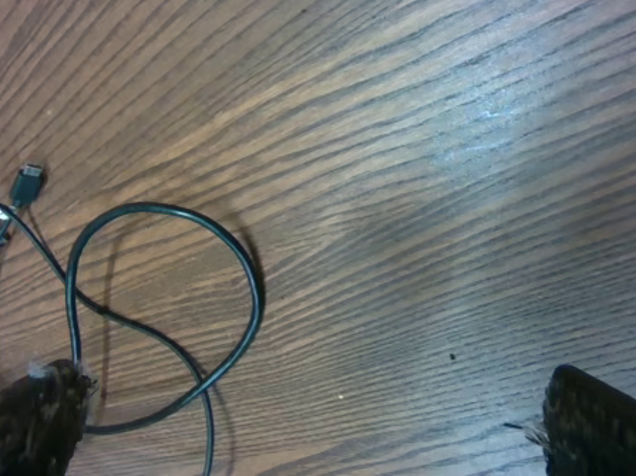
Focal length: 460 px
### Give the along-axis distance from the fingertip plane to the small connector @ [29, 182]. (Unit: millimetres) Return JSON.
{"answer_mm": 179}

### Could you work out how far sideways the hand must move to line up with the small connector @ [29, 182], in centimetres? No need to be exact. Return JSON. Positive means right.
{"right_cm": -17}

